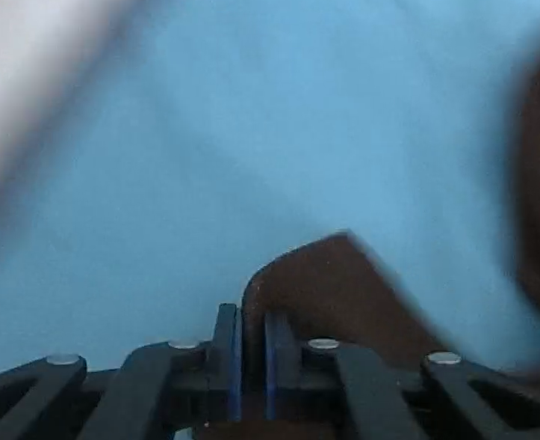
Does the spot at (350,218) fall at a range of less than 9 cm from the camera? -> no
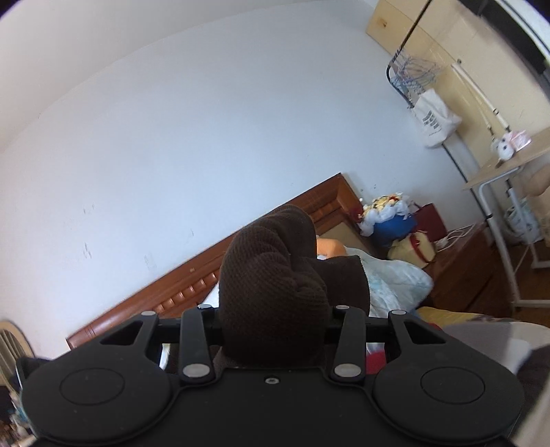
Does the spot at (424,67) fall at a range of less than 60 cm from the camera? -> no
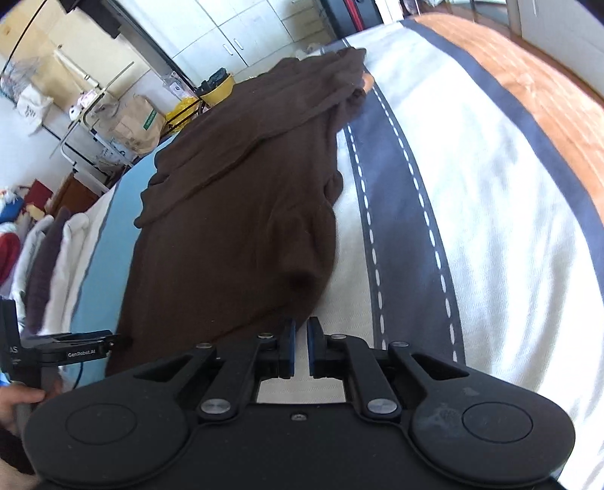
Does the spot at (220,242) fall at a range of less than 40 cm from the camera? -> yes
